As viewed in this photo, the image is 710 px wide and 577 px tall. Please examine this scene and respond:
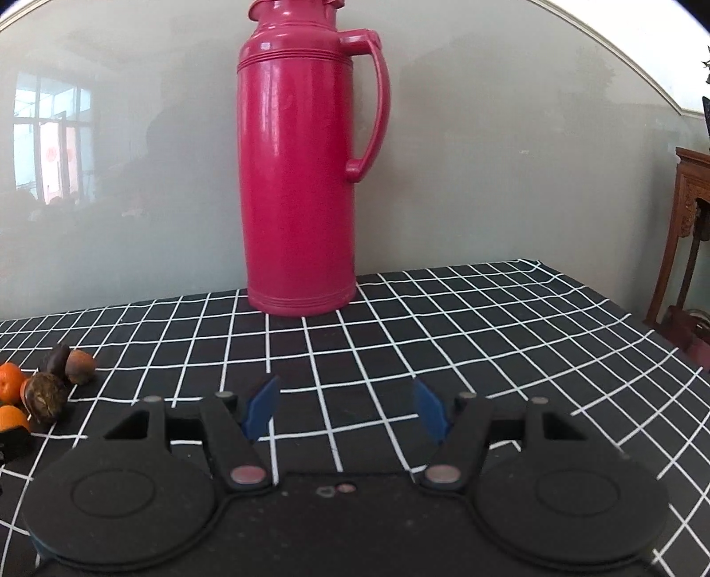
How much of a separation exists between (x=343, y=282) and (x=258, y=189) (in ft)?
0.448

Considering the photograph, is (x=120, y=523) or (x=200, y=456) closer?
(x=120, y=523)

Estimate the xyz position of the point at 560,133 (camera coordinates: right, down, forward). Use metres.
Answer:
(0.402, -0.316, 0.466)

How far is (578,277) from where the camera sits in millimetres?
609

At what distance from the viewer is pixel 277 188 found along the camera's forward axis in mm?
308

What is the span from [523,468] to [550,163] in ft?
2.029

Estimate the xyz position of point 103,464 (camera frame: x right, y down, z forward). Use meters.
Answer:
(-0.051, 0.034, 0.048)

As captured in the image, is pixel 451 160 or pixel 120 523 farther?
pixel 451 160

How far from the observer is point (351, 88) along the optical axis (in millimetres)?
289

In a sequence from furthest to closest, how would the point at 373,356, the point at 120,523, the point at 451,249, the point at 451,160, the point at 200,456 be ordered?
1. the point at 451,249
2. the point at 451,160
3. the point at 373,356
4. the point at 200,456
5. the point at 120,523

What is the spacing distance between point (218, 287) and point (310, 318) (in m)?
0.168

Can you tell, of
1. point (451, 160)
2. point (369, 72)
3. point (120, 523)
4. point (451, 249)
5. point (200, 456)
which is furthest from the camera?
point (451, 249)

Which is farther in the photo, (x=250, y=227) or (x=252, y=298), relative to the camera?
(x=252, y=298)

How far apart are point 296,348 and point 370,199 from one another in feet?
0.807

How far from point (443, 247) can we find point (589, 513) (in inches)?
19.22

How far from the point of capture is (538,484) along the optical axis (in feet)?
0.158

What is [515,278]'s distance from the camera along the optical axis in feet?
1.474

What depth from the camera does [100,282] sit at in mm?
381

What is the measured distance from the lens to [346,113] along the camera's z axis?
294 millimetres

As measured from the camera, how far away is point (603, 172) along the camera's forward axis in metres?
0.524

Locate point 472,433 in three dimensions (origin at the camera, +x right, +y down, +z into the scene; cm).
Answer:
(2.9, 3.1, 6.9)

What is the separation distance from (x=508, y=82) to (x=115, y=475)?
623 millimetres

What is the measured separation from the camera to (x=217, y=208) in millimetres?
395
